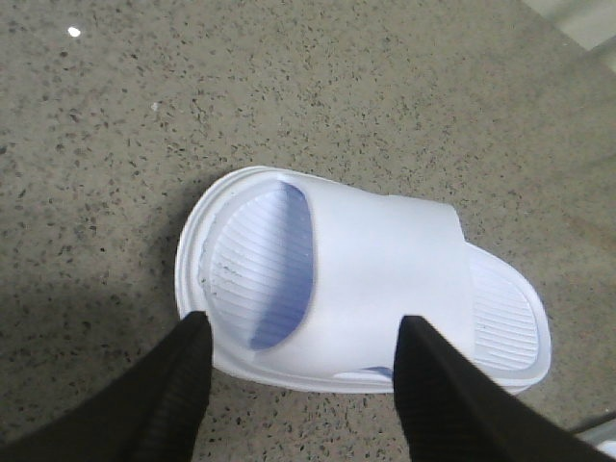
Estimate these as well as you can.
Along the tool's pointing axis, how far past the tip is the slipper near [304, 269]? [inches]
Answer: ~2.9 in
